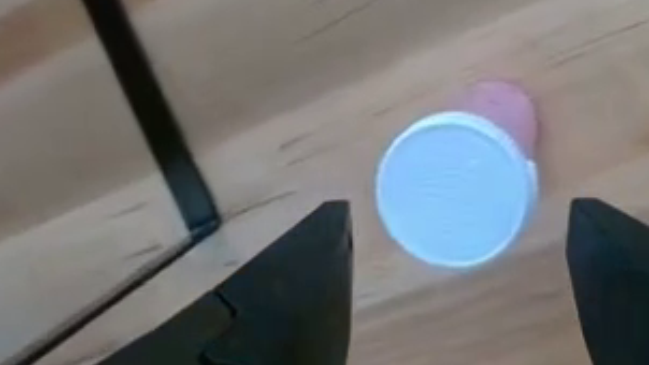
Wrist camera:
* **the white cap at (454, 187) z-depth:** 11.9 cm.
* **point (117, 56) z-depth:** 21.2 cm.
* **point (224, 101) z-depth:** 20.4 cm.
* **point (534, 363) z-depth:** 19.1 cm.
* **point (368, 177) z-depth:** 19.5 cm.
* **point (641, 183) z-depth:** 16.8 cm.
